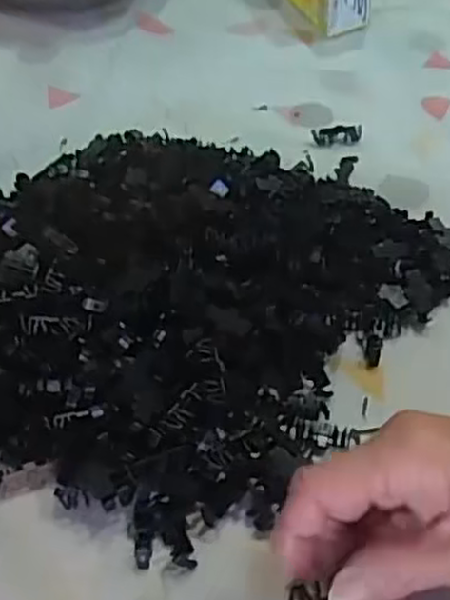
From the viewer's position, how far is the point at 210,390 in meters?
0.349

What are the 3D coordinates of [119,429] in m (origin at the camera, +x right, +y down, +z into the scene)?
(-0.049, 0.060, 0.337)

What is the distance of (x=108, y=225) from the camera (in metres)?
0.383

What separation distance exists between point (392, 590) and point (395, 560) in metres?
0.011

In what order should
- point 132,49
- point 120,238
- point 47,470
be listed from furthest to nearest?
point 132,49 > point 120,238 > point 47,470

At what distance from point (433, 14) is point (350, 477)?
1.629ft

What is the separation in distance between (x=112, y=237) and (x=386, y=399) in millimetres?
164

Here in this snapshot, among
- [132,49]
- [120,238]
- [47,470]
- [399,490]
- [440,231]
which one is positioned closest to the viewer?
[399,490]

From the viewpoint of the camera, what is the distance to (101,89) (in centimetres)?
55.1

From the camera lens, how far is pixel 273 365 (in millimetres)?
378

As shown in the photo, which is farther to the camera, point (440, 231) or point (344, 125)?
point (344, 125)

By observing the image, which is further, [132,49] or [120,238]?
[132,49]

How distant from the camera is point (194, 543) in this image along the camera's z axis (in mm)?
321

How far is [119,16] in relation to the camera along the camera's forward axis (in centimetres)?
62.5

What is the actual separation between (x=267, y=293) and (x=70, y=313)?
0.330 feet

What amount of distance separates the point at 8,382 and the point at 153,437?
0.074 meters

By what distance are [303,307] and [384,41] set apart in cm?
31.6

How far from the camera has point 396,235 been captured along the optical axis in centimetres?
43.1

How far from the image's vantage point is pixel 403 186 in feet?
1.566

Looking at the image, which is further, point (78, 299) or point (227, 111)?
point (227, 111)

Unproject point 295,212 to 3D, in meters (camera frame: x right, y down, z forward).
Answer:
(0.041, -0.049, 0.424)

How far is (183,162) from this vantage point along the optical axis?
438mm

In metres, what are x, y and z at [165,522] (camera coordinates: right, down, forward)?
(-0.027, 0.101, 0.323)
